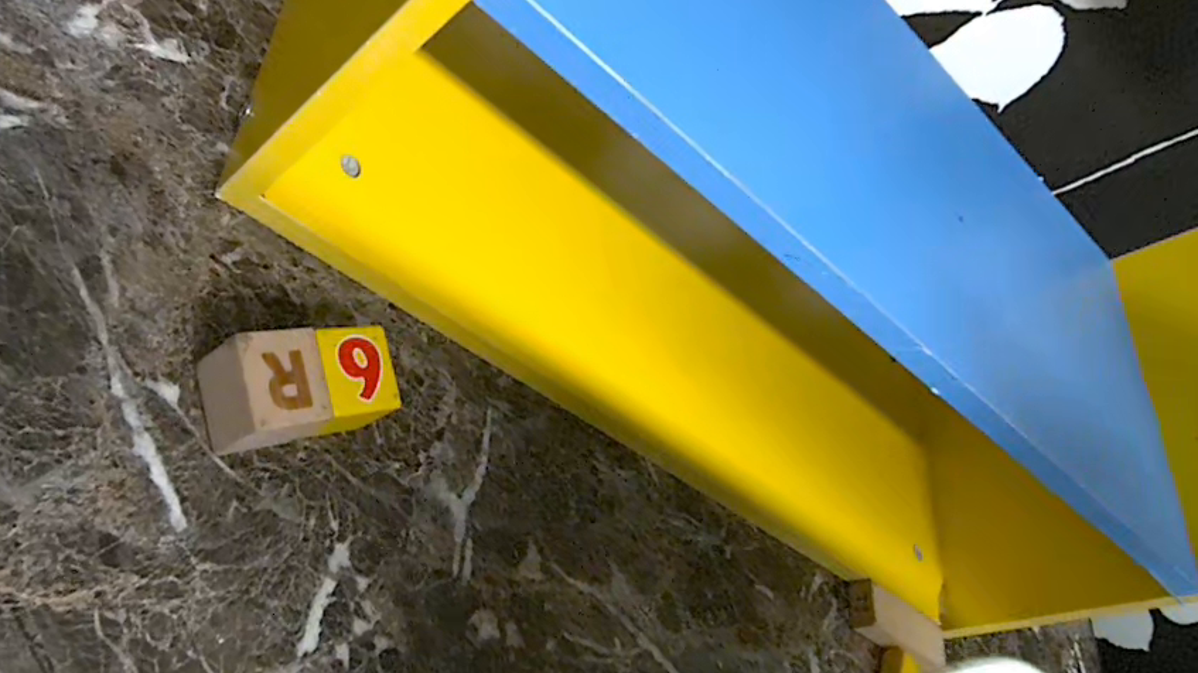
Tell me the width of the wooden block located at (x=307, y=381) in the real world.
32 mm.

The wooden block located at (x=307, y=381) — how long is it?
64 mm.

